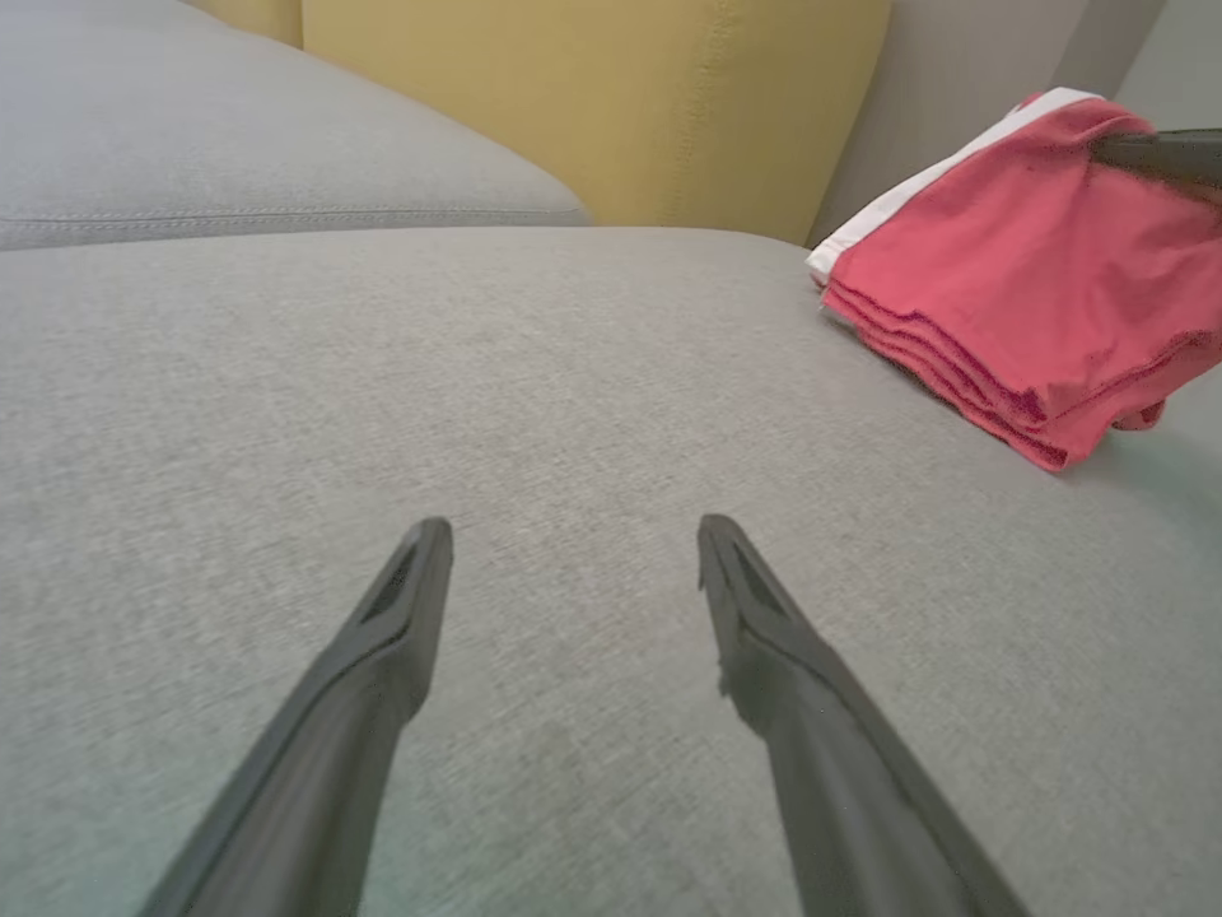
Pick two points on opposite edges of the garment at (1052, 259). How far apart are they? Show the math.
True size ≈ 15.3 cm
Opposite edges: (962, 148), (1166, 399)
Apparent size = √((1166 − 962)² + (399 − 148)²) = 323 px
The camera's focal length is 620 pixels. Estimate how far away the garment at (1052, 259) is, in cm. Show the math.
Depth = focal length × true size ÷ apparent size = 620 × 15.3 ÷ 323 = 29.4 cm
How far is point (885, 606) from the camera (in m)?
0.175
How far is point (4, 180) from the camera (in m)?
0.402
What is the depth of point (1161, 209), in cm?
26.5
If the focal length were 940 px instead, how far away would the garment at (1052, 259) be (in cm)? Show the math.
Depth = focal length × true size ÷ apparent size = 940 × 15.3 ÷ 323 = 44.5 cm
